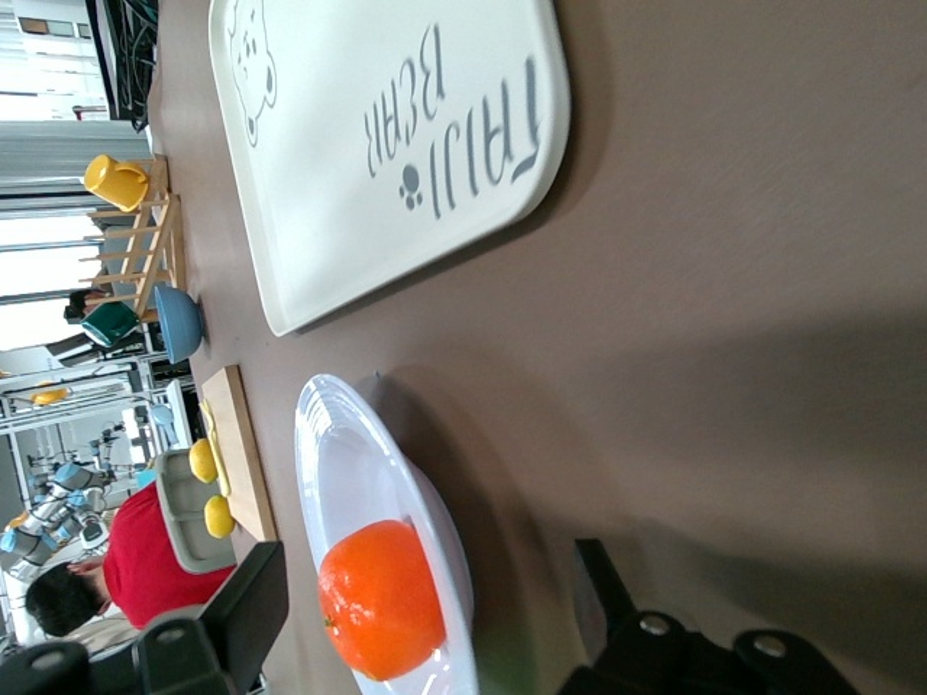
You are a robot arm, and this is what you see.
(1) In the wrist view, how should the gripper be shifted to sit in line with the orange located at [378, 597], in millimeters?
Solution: left 29 / down 65
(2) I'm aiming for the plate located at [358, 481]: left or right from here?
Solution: left
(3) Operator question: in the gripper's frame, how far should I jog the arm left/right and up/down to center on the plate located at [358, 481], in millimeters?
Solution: left 55 / down 43
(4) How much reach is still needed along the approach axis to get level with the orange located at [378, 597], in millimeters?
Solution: 88
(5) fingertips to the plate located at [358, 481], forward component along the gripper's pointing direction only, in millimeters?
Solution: 181
